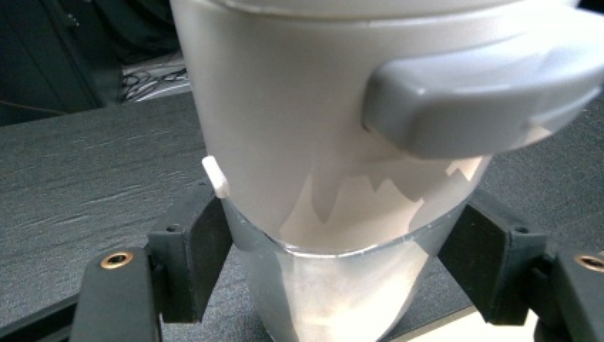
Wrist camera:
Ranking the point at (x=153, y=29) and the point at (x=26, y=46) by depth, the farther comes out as the point at (x=153, y=29).
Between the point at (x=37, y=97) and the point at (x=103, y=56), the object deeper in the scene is the point at (x=103, y=56).
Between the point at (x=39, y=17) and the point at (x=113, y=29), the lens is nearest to the point at (x=39, y=17).
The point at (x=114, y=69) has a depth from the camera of 1.68m.
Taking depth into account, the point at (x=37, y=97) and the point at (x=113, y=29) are 0.59m apart.
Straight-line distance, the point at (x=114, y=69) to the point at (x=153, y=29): 0.31m.
